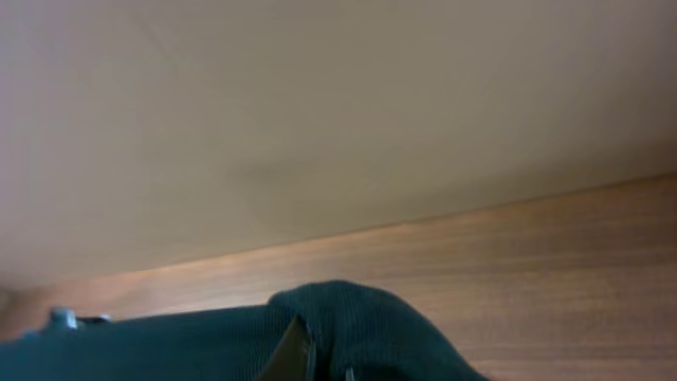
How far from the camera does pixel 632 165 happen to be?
1.666ft

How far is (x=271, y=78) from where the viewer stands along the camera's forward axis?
388 millimetres

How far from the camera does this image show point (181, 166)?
0.505 meters

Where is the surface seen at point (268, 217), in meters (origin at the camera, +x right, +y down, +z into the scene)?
(-0.119, 0.049, 0.609)

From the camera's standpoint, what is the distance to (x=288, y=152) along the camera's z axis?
483mm

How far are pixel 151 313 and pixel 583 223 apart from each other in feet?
2.613

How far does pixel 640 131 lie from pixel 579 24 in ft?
0.713

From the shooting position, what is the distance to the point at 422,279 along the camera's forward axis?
0.552 meters

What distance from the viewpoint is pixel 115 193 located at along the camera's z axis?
553mm

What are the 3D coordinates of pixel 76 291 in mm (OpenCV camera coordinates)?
(-613, 242, 805)

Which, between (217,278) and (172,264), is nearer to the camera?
(217,278)

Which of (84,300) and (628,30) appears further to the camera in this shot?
(84,300)

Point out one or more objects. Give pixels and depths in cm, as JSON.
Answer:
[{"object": "beige wall", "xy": [316, 106], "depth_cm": 41.9}]

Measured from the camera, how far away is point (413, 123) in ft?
1.448

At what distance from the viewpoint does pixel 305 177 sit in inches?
20.68

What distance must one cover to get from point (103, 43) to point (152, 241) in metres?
0.427

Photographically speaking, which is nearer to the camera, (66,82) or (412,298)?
(66,82)

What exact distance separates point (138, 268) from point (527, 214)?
31.50 inches
